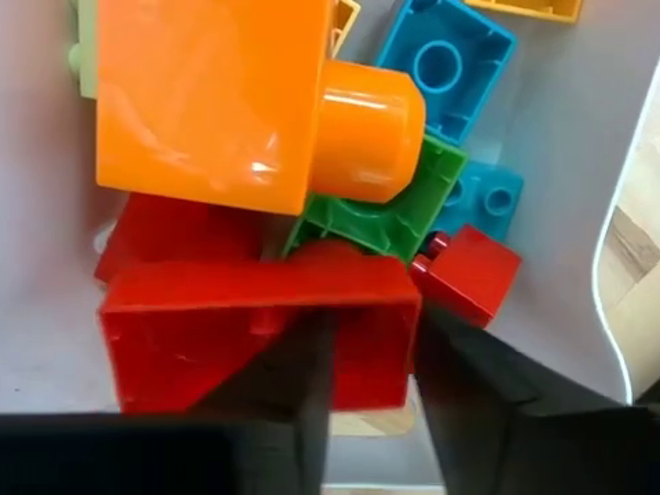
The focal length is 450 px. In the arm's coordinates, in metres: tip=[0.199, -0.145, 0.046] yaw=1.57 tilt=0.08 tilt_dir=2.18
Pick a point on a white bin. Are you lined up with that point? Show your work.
White bin: at (4, 208)
Going straight down, the gripper lands at: (380, 321)
Gap right in the image ≈ -0.078 m
Gap up in the image ≈ 0.031 m
Image right, in the arm's axes = (cos(yaw), sin(yaw)) = (cos(1.57), sin(1.57)) = (0.001, 1.000)
Image up, in the arm's axes = (-sin(yaw), cos(yaw)) = (-1.000, 0.001)
Move = gap right · image right + gap up · image up = -0.078 · (0.001, 1.000) + 0.031 · (-1.000, 0.001) = (-0.031, -0.078) m
Goal = tip + move = (0.199, -0.145) + (-0.031, -0.078) = (0.168, -0.223) m
Distance to move = √((-0.031)² + (-0.078)²) = 0.084 m
Lined up (within 0.02 m)? 0.084 ≥ 0.02, so no
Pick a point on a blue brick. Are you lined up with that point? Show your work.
Blue brick: at (447, 46)
Going straight down, the gripper lands at: (380, 321)
Gap right in the image ≈ 0.022 m
Gap up in the image ≈ 0.065 m
Image right, in the arm's axes = (cos(yaw), sin(yaw)) = (cos(1.57), sin(1.57)) = (0.001, 1.000)
Image up, in the arm's axes = (-sin(yaw), cos(yaw)) = (-1.000, 0.001)
Move = gap right · image right + gap up · image up = 0.022 · (0.001, 1.000) + 0.065 · (-1.000, 0.001) = (-0.065, 0.022) m
Goal = tip + move = (0.199, -0.145) + (-0.065, 0.022) = (0.134, -0.123) m
Distance to move = √((-0.065)² + 0.022²) = 0.069 m
Lined up (within 0.02 m)? 0.069 ≥ 0.02, so no
